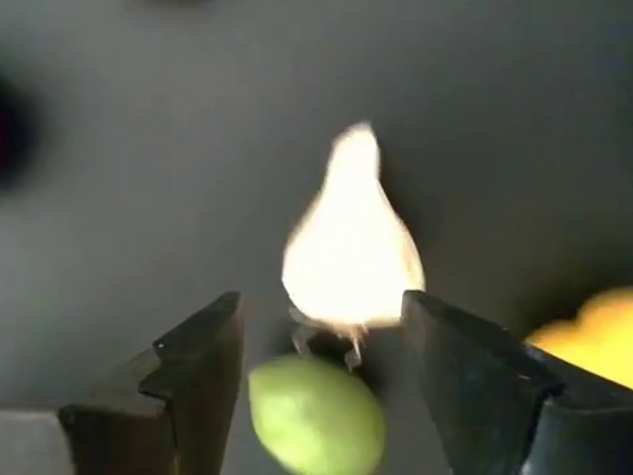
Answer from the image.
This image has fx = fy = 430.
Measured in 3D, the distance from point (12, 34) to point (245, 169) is 0.106 meters.
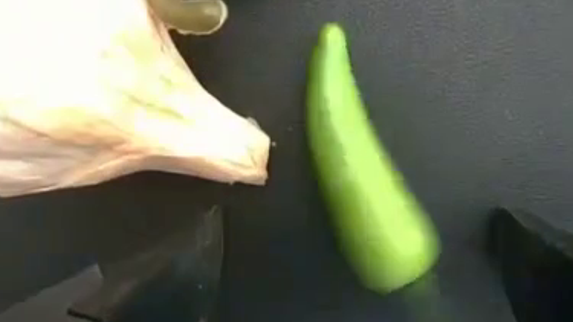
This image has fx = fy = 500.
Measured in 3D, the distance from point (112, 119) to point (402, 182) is 0.059 meters.
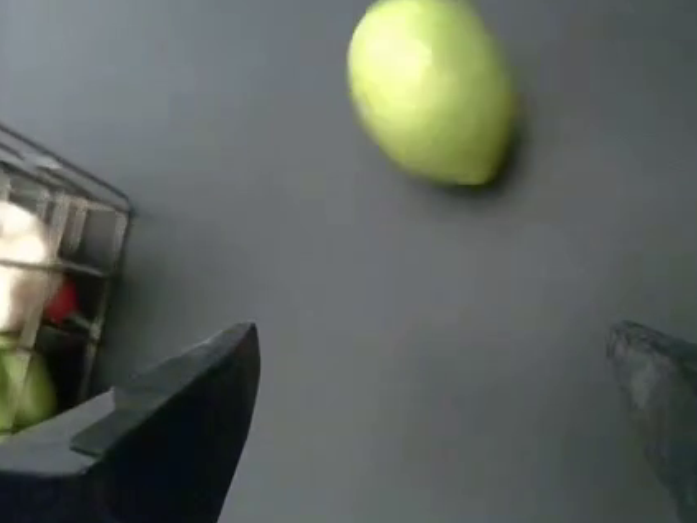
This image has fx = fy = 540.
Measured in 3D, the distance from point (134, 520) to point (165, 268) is 0.173 meters.
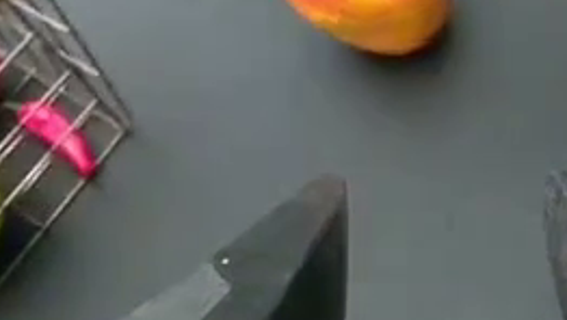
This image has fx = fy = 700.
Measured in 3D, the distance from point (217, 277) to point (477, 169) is 0.226 meters.
